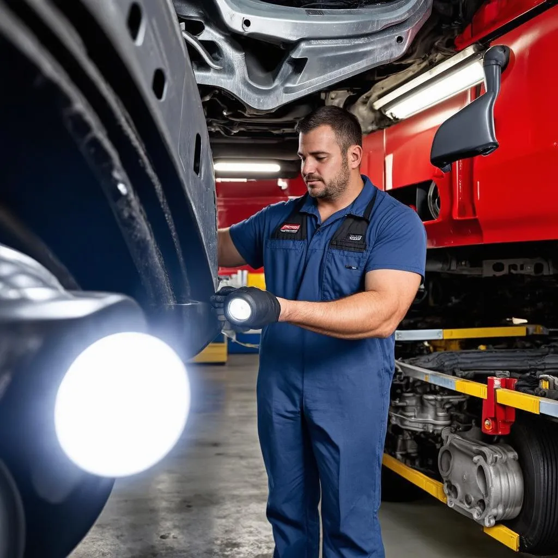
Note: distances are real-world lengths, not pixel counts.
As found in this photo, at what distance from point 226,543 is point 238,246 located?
1262 millimetres

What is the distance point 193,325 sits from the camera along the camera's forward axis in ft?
3.03

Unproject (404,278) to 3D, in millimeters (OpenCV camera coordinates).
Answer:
(384, -3, 1816)

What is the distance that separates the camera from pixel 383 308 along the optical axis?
1719mm

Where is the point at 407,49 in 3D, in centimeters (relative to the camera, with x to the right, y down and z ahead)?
(48, -85, 219)

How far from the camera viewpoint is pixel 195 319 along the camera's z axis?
935 millimetres

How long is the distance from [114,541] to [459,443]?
4.90 feet

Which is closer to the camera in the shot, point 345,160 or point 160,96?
point 160,96

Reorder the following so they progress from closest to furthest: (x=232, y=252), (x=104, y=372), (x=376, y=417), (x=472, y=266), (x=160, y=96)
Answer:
(x=104, y=372), (x=160, y=96), (x=376, y=417), (x=232, y=252), (x=472, y=266)

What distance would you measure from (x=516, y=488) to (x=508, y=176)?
3.73ft

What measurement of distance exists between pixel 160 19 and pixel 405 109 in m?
1.97

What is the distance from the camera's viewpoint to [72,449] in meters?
0.54

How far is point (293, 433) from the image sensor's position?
6.35 feet

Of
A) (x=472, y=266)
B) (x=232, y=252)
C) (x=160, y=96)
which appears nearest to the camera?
(x=160, y=96)

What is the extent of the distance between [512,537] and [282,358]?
1059 millimetres

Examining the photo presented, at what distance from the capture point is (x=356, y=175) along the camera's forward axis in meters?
2.04

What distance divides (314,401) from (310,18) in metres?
1.23

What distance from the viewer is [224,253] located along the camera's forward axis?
2.23 meters

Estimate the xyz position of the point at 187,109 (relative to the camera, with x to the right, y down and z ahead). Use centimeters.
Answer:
(-13, -24, 83)

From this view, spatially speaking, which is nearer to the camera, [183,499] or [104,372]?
[104,372]

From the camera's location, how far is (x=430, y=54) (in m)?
2.28

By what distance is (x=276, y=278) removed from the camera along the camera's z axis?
204 centimetres

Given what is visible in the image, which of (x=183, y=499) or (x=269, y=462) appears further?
(x=183, y=499)
